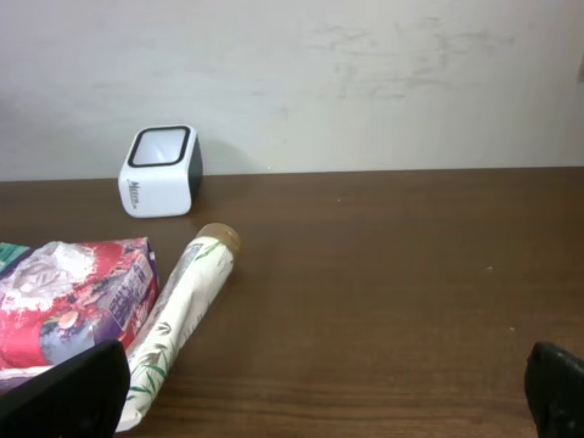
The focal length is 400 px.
Of the surface at 430,82 and the surface at 10,370, the one nearer the lens is the surface at 10,370.
Of the surface at 314,52 and the surface at 383,247, the one nearer the lens is the surface at 383,247.
Of the surface at 302,196 and the surface at 578,324, the one nearer the lens is the surface at 578,324.
The depth of the surface at 105,225 is 53.4 cm.
